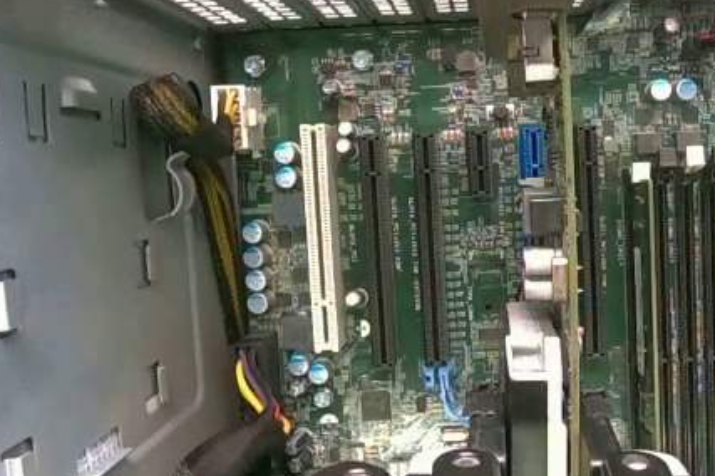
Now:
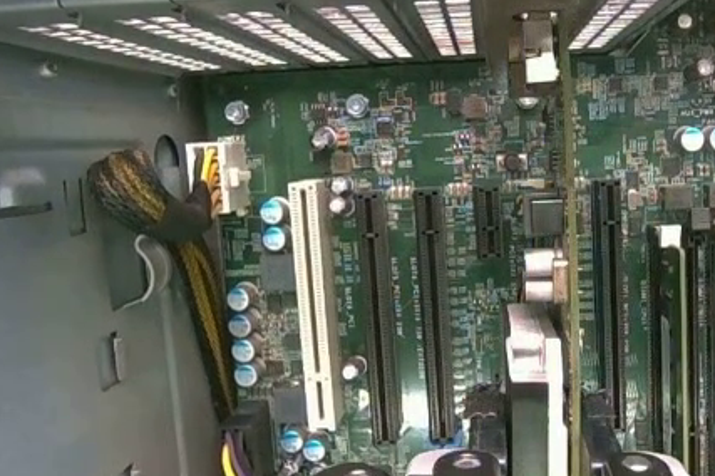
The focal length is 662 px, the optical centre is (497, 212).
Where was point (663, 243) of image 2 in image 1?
[635, 179]
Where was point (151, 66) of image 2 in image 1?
[184, 13]
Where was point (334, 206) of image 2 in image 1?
[340, 147]
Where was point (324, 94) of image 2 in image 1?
[332, 50]
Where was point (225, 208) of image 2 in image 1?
[244, 144]
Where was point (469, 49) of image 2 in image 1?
[463, 4]
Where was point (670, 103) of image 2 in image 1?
[641, 59]
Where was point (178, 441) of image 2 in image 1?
[196, 355]
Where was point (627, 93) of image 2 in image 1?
[602, 50]
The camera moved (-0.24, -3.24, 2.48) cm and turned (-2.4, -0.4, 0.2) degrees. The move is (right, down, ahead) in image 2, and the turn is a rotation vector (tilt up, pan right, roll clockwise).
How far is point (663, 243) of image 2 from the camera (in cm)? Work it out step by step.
Match in image 1: (635, 179)
Lens distortion: small
Without the rotation = (635, 179) rotated by (2.4, 0.4, -0.2) degrees = (640, 151)
Parallax in y = 151 − 243 = -92 px
Pixels from centre = 151 − 212 = -61 px
Depth = (focal length × move down − pixels from centre × move ahead) / parallax = (662 × (-3.24) − (-61) × 2.48) / (-92) = (-2144.88 − (-151.28)) / (-92) = -1993.6 / (-92) = 21.7 cm
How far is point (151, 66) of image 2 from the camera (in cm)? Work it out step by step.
Match in image 1: (184, 13)
Lens distortion: small
Without the rotation = (184, 13) rotated by (2.4, 0.4, -0.2) degrees = (185, -16)
Parallax in y = -16 − 66 = -82 px
Pixels from centre = -16 − 212 = -228 px
Depth = (focal length × move down − pixels from centre × move ahead) / parallax = (662 × (-3.24) − (-228) × 2.48) / (-82) = (-2144.88 − (-565.44)) / (-82) = -1579.44 / (-82) = 19.3 cm
